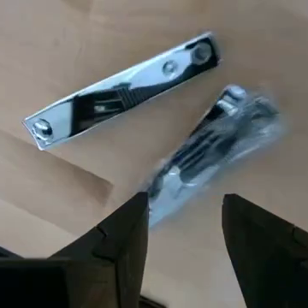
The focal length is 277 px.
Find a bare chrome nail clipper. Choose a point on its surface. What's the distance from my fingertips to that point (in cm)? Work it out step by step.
Where the fingertips would meet: at (183, 202), depth: about 10.9 cm
Bare chrome nail clipper: at (123, 89), depth: about 10.1 cm
Forward = object depth - fingertip depth = 10.1 - 10.9 = -0.8 cm
Right of the fingertips: about -2.3 cm
Down from the fingertips: about -4.3 cm
Straight-line distance = sqrt(forward^2 + right^2 + down^2) = sqrt((-0.8)^2 + (-2.3)^2 + (-4.3)^2) = 4.9 cm
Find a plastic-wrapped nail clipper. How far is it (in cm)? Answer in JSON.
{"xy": [211, 149], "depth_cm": 10.6}
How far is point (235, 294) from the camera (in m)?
0.150
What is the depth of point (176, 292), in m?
0.161
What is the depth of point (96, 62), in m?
0.104
